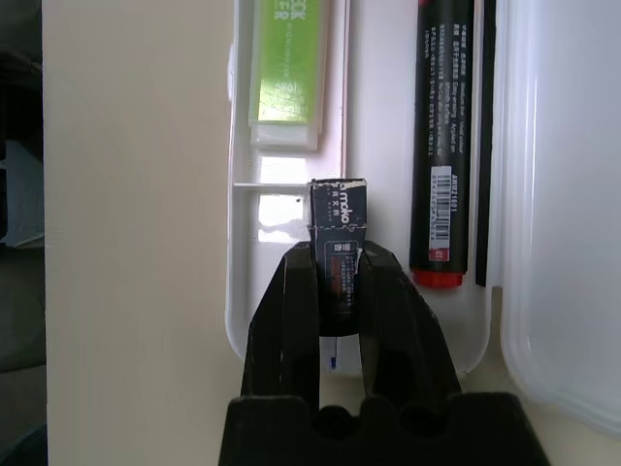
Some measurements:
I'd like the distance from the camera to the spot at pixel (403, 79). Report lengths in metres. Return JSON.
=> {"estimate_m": 0.134}
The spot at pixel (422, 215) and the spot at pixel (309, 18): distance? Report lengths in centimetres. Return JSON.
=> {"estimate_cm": 7.7}
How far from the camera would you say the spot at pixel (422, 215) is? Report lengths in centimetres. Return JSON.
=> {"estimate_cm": 12.5}
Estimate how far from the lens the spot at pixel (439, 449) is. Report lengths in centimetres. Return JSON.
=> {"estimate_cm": 5.5}
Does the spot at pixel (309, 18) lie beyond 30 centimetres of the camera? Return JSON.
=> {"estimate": false}
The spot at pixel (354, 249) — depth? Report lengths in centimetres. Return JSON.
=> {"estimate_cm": 10.5}
